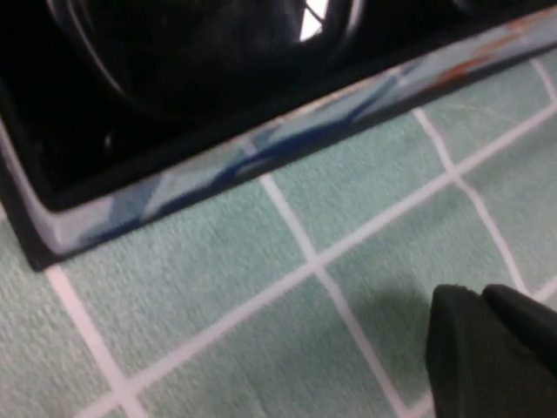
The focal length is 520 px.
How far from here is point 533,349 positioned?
8.6cm

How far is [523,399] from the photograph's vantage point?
7.2cm

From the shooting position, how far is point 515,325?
9.4cm

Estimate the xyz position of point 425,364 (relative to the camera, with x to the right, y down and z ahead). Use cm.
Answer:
(3.6, 3.5, 12.7)

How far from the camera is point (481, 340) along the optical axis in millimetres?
88

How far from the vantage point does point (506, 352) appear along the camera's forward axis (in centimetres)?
8.5

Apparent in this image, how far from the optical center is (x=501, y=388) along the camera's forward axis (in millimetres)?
74

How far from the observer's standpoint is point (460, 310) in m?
0.099

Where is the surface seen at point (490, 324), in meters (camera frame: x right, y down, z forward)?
(0.038, 0.019, 0.094)

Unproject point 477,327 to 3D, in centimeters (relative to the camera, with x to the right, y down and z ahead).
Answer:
(3.5, 1.9, 9.2)

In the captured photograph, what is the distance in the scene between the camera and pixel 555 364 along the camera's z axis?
0.082 m

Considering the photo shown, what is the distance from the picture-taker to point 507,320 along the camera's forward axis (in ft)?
0.314
